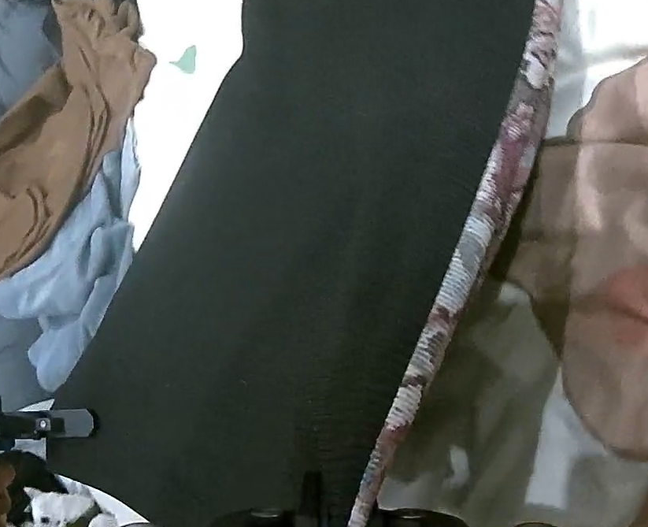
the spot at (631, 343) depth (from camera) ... 7.4 in
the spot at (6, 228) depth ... 30.7 in
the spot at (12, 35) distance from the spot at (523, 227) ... 36.8 in
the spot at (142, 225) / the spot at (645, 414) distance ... 23.3 in
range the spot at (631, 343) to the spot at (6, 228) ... 32.8 in
